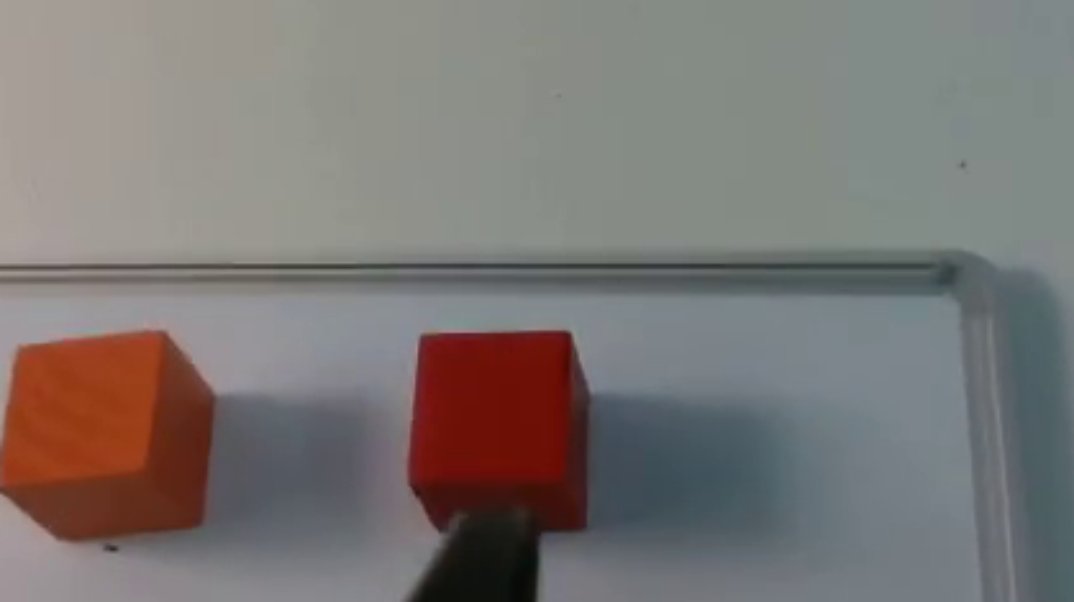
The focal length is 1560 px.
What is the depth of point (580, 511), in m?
0.50
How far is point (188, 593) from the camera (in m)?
0.52
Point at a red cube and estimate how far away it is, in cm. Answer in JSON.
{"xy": [498, 421], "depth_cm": 47.4}
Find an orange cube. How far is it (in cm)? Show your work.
Position in the image: (103, 431)
Opposite edges: (1, 435), (211, 435)
Apparent size = 211 - 1 = 210 px
Physical size ≈ 6.9 cm
Distance = focal length × physical size / apparent size = 1560 × 6.9 / 210 = 51.3 cm
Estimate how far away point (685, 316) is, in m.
0.54
